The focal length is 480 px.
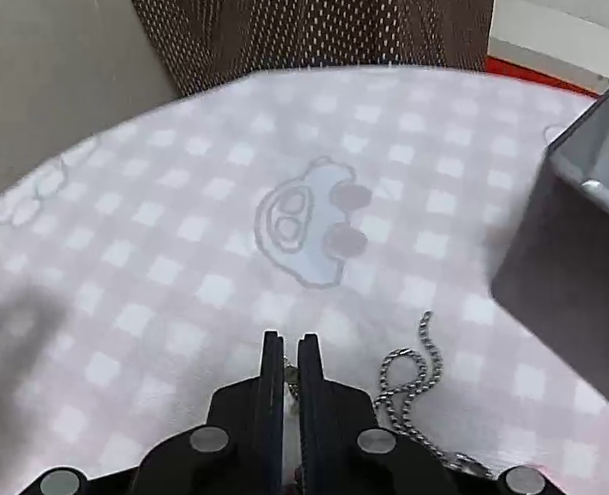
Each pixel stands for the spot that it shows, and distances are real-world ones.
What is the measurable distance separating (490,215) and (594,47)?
999 mm

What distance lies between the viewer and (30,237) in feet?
0.663

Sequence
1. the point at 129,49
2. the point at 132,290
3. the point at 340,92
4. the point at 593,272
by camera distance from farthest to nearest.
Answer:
the point at 129,49 → the point at 340,92 → the point at 132,290 → the point at 593,272

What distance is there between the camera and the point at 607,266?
0.117m

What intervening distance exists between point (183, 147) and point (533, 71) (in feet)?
2.970

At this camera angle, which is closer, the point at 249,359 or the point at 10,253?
the point at 249,359

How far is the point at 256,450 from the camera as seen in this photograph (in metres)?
0.080

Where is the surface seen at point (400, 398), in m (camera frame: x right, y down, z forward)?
(0.032, 0.050, 0.151)

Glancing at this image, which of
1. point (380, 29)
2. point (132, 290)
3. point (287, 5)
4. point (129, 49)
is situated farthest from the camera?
point (129, 49)

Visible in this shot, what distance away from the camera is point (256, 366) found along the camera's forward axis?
0.161 m

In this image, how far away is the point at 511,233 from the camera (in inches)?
7.44

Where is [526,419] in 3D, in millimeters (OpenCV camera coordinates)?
(75, 58, 142)

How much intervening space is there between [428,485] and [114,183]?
7.97 inches

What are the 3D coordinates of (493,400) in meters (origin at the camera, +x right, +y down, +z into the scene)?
(0.064, 0.052, 0.147)

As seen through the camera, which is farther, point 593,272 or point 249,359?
point 249,359

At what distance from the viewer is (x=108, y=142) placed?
0.241m

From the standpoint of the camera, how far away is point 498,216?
0.640 feet

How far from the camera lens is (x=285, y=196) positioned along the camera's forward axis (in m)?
0.208

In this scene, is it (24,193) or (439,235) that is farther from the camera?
(24,193)

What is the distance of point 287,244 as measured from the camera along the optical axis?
19.3 centimetres

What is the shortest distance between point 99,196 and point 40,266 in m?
0.045

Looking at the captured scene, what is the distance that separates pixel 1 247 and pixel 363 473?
0.667 ft

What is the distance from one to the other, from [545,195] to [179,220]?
5.78 inches
